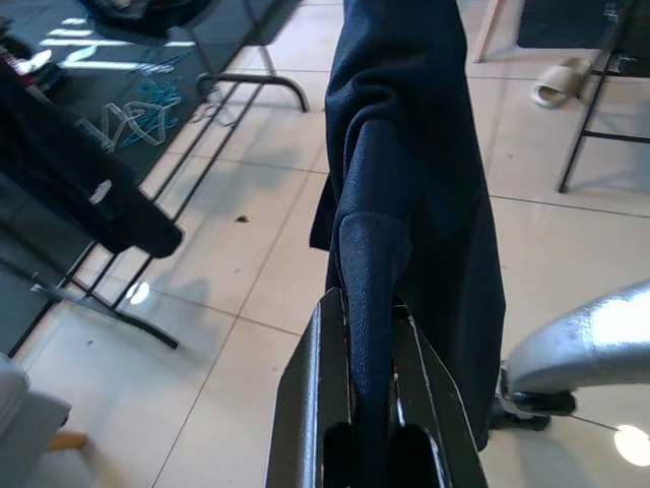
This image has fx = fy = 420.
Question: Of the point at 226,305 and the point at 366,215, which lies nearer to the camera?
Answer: the point at 366,215

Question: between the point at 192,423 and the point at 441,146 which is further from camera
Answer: the point at 192,423

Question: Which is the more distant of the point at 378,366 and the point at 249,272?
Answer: the point at 249,272

